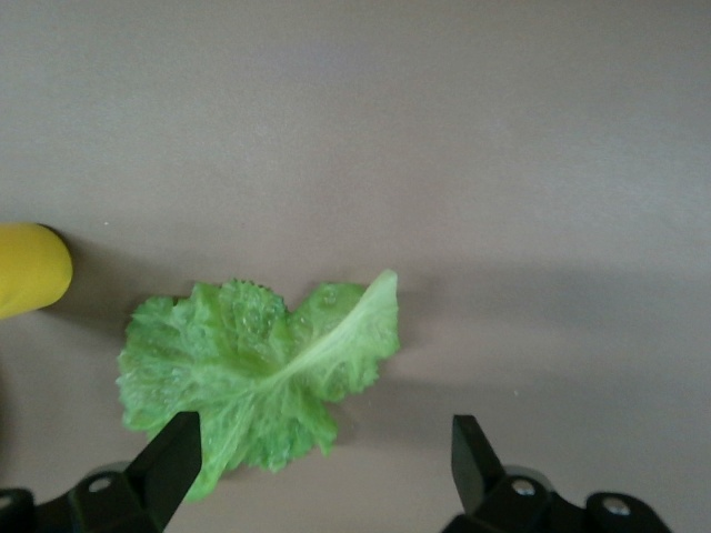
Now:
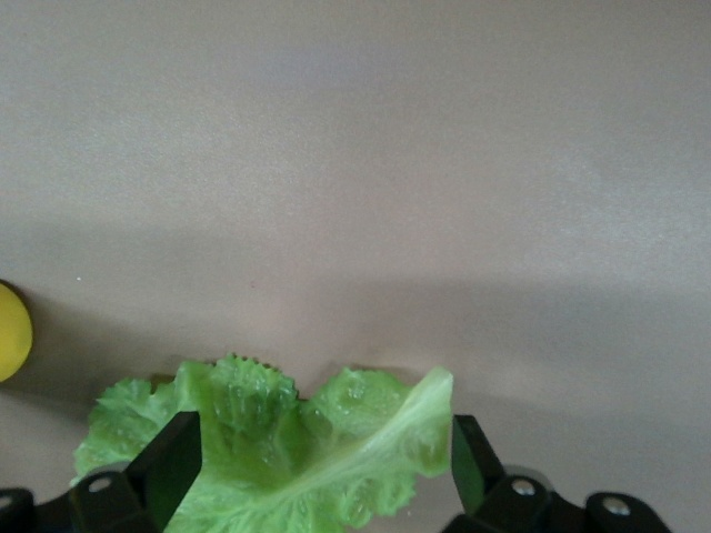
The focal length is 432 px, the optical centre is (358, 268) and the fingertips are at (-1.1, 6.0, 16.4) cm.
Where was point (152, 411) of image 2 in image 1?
[175, 319]
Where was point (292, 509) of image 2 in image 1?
[285, 388]
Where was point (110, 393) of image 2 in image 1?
[142, 309]
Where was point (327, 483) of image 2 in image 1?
[310, 366]
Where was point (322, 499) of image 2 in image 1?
[308, 381]
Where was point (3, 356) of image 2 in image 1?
[51, 286]
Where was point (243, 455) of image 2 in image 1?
[246, 354]
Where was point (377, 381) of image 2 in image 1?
[346, 290]
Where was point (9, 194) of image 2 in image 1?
[47, 157]
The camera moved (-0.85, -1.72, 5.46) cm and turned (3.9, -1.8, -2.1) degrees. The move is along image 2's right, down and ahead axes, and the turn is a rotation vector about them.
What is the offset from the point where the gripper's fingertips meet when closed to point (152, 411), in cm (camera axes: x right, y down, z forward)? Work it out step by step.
Match in image 1: (175, 319)
Lens distortion: small
With the camera's turn undone = (175, 319) rotated by (-3.9, 1.8, 2.1) degrees = (187, 342)
Disparity in y = 342 - 411 = -69 px
Pixels from centre = 342 - 268 = 74 px
Depth = (focal length * move down - pixels from centre * move ahead) / disparity = (432 * (-1.72) - 74 * 5.46) / (-69) = (-743.04 - 404.04) / (-69) = -1147.08 / (-69) = 16.6 cm
Right of the camera ≈ -8.1 cm
Down from the camera ≈ 5.6 cm
Offset = (right, down, depth) - fingertips = (-8.1, 5.6, 16.6) - (-1.1, 6.0, 16.4) = (-7.0, -0.4, 0.2) cm
Is that point where the fingertips would close? no
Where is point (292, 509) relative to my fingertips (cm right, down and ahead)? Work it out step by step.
Match in image 1: (285, 388)
Lens distortion: small
With the camera's turn undone = (285, 388) rotated by (-3.9, 1.8, 2.1) degrees = (293, 417)
Disparity in y = 417 - 509 = -92 px
Pixels from centre = 417 - 268 = 149 px
Depth = (focal length * move down - pixels from centre * move ahead) / disparity = (432 * (-1.72) - 149 * 5.46) / (-92) = (-743.04 - 813.54) / (-92) = -1556.58 / (-92) = 16.9 cm
Right of the camera = (x - centre x) * depth / focal length = (292 - 358) * 16.9 / 432 = -2.6 cm
Down from the camera = (y - centre y) * depth / focal length = (509 - 268) * 16.9 / 432 = 9.4 cm
Offset = (right, down, depth) - fingertips = (-2.6, 9.4, 16.9) - (-1.1, 6.0, 16.4) = (-1.5, 3.4, 0.5) cm
Is that point where the fingertips would close? no
